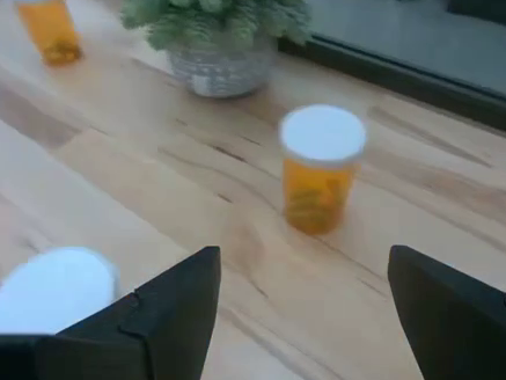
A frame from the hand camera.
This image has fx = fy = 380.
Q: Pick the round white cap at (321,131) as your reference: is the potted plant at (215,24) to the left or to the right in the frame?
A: left
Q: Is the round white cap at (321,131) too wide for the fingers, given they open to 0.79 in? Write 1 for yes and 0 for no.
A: 1
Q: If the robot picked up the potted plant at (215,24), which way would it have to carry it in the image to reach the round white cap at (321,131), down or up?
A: down
